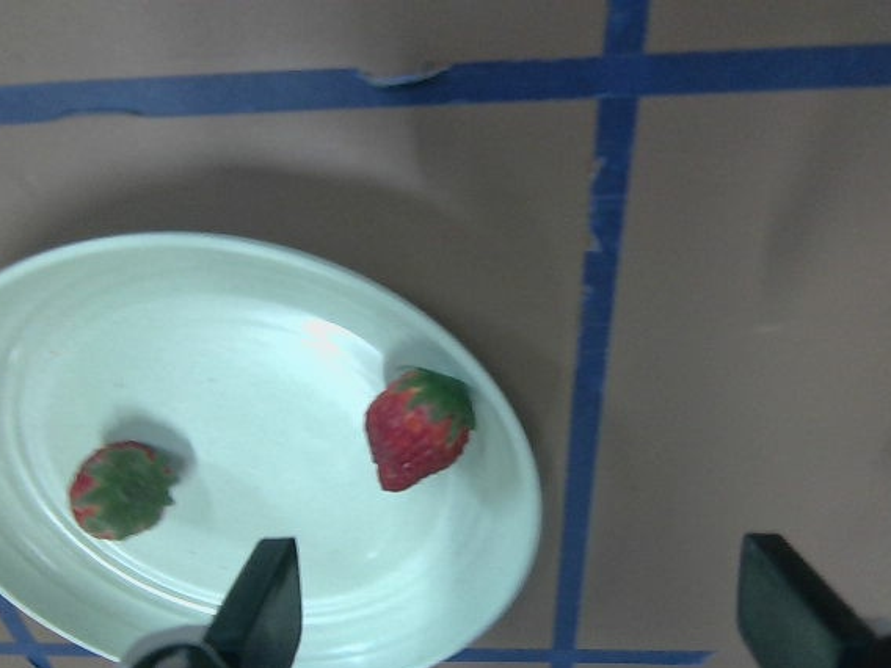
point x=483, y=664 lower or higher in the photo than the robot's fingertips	Lower
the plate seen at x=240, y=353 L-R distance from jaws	Left by 8 cm
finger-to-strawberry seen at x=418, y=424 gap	6 cm
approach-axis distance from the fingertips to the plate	7 cm
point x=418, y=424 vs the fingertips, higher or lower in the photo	Higher
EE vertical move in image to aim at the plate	Up
